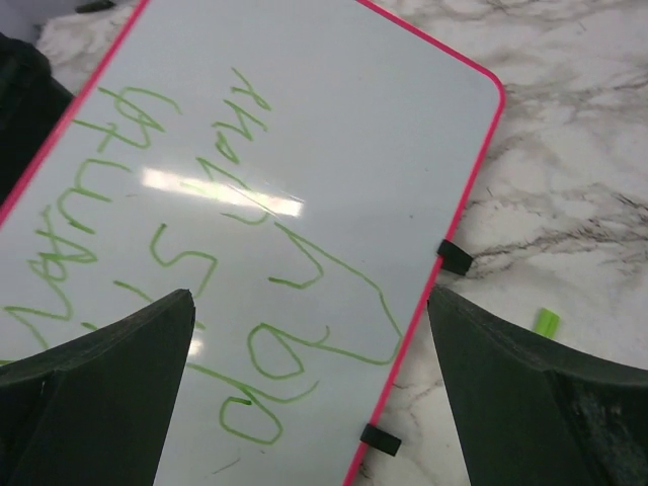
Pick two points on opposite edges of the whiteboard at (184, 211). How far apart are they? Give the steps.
Physical span ≈ 29.8 cm
Edges: (39, 152), (420, 308)
Apparent span = √((420 − 39)² + (308 − 152)²) = 412 px
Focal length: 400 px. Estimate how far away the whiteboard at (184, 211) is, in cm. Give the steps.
Distance from the camera = focal length × physical span ÷ apparent span = 400 × 29.8 ÷ 412 = 28.9 cm
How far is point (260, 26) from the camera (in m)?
0.316
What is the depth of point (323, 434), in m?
0.284
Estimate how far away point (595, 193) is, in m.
0.329
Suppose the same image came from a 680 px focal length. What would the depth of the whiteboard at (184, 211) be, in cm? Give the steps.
Distance from the camera = focal length × physical span ÷ apparent span = 680 × 29.8 ÷ 412 = 49.2 cm
